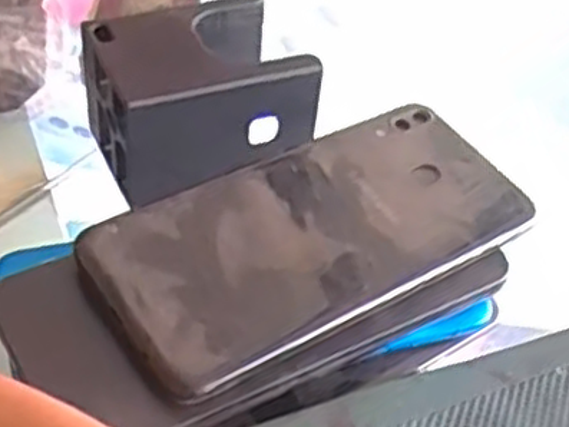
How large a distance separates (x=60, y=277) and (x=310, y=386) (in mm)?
88

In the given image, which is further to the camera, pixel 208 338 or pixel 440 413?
pixel 440 413

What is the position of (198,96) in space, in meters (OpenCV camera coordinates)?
(-0.032, -0.043, 0.336)

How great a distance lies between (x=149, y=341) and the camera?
26.9 centimetres

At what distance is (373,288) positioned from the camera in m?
0.294

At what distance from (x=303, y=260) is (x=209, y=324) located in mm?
42

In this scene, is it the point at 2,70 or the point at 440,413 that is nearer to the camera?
the point at 440,413

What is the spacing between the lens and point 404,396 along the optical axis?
300mm

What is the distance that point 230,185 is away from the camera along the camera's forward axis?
31.4cm

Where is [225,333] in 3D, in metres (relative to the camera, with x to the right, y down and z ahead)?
(-0.018, 0.036, 0.271)

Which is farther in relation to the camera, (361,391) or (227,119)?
(227,119)

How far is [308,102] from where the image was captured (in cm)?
36.0

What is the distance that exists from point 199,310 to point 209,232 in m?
0.032

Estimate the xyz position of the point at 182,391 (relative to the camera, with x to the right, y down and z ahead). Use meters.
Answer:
(-0.030, 0.052, 0.263)

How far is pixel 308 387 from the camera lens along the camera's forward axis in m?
0.291

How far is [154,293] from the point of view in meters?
0.281

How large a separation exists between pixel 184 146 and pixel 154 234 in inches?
2.40

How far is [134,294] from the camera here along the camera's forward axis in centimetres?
28.0

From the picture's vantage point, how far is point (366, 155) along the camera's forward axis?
1.087 ft

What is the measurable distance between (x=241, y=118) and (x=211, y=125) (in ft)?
0.041

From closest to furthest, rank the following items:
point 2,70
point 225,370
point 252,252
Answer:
point 225,370
point 252,252
point 2,70

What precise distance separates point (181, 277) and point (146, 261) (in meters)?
0.013

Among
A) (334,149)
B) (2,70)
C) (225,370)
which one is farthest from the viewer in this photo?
(2,70)
